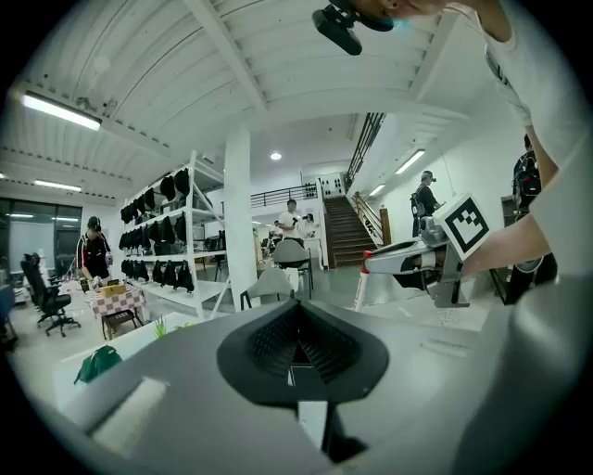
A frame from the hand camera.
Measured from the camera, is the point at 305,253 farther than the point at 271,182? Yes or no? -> no
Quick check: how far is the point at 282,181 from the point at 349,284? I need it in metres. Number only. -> 5.82
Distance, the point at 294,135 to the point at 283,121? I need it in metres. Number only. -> 4.39
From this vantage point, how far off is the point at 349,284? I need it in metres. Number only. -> 2.02
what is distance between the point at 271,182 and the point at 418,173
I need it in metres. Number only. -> 5.95
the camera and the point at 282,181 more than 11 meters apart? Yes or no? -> no
